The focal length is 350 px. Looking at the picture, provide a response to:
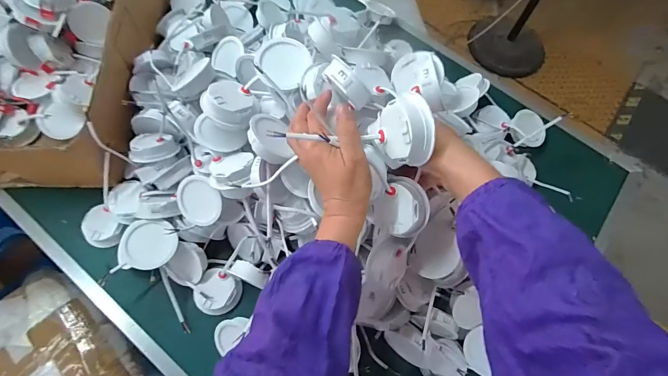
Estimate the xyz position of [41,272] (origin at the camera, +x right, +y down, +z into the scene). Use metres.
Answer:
(-0.650, 0.188, 0.783)

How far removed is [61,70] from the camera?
0.611m

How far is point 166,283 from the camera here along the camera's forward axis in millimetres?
538

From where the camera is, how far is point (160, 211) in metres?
0.517

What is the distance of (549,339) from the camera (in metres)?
0.236

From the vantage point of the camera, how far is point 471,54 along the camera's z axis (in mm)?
1758

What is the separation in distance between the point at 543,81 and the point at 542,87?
0.037 m

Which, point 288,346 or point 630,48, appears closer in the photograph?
point 288,346

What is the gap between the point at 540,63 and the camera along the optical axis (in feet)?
5.736

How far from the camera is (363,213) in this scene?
1.231ft

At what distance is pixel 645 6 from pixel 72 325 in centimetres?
272.6

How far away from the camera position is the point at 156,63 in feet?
1.816

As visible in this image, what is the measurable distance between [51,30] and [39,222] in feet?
1.022

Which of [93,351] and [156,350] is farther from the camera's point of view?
[93,351]

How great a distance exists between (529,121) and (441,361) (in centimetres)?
46.0

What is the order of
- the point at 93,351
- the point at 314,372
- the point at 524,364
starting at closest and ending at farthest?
the point at 524,364 → the point at 314,372 → the point at 93,351

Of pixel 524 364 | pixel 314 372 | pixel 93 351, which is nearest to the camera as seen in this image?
pixel 524 364

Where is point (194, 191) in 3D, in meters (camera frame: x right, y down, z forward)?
(-0.198, 0.005, 0.501)

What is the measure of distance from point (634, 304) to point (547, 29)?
2.092 metres

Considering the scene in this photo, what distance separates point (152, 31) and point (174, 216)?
0.391m

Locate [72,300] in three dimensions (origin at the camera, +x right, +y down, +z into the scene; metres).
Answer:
(-0.550, 0.235, 0.740)

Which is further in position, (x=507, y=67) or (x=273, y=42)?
(x=507, y=67)

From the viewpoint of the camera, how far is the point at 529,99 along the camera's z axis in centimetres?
166.7
